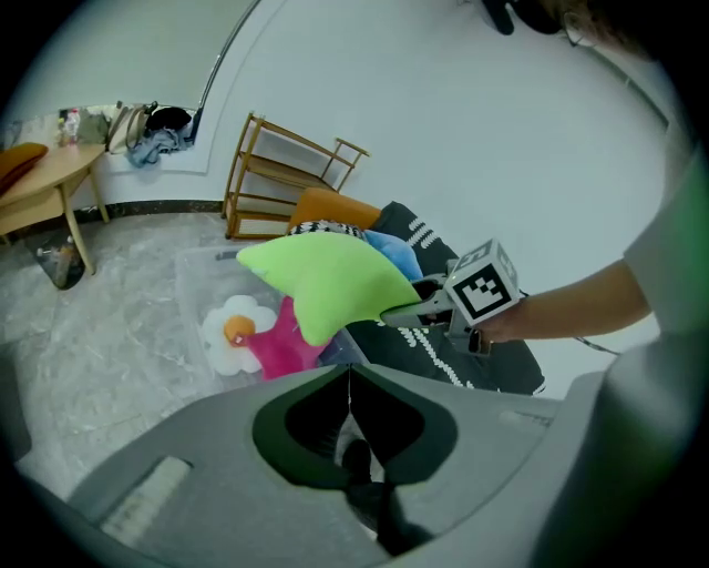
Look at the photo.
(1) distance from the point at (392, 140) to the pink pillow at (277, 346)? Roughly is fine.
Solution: 144 cm.
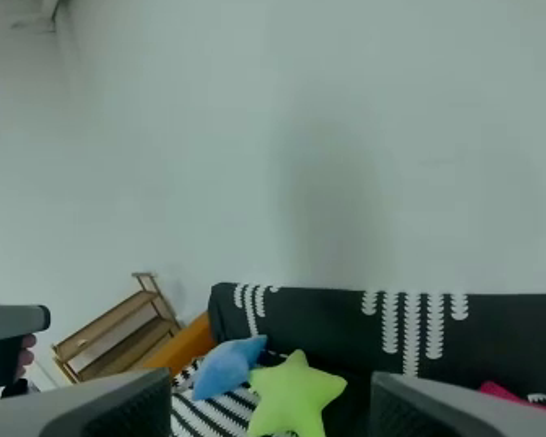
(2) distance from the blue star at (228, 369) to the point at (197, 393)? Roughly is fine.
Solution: 15 cm.
